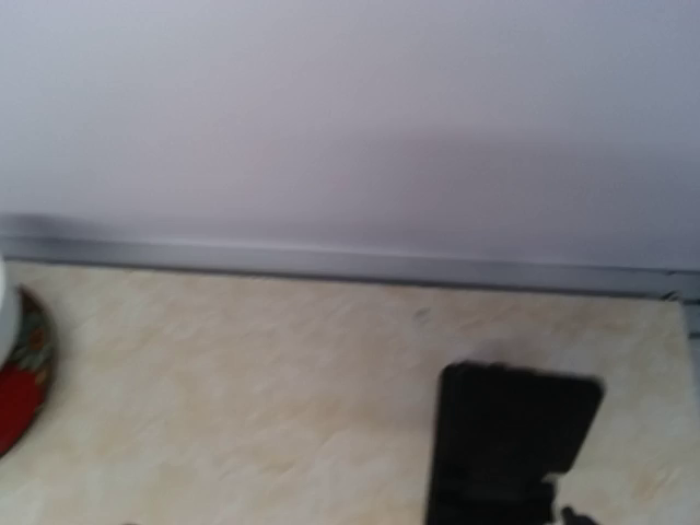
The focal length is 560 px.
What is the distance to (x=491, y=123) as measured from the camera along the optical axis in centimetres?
31.3

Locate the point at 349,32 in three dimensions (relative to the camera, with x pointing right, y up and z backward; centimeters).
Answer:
(0.2, 11.8, -27.2)

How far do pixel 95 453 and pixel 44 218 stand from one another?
8.13 inches

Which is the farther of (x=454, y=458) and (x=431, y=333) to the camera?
(x=431, y=333)

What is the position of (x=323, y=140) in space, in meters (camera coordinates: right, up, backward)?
(-0.013, 0.075, -0.339)

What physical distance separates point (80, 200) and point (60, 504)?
22.5 cm

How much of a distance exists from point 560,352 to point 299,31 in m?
0.27

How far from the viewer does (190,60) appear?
0.29 metres

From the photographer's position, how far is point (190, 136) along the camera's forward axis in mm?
345

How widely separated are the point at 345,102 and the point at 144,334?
0.718 ft

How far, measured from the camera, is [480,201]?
37.2 centimetres

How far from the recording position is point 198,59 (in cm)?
29.4

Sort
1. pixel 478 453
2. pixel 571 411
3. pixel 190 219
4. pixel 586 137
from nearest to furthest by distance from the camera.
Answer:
pixel 571 411, pixel 478 453, pixel 586 137, pixel 190 219

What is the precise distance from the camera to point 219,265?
16.97 inches

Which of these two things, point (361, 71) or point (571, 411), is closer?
point (571, 411)

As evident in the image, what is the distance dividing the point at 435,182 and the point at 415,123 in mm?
53

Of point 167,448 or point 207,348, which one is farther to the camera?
point 207,348

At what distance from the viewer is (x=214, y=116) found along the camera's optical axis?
328 millimetres

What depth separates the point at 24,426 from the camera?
1.094ft

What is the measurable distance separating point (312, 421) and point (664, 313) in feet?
0.88

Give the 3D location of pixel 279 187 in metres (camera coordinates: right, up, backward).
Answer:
(-0.045, 0.052, -0.380)

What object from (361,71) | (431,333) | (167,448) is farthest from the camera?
(431,333)

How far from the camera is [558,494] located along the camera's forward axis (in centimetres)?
31.8
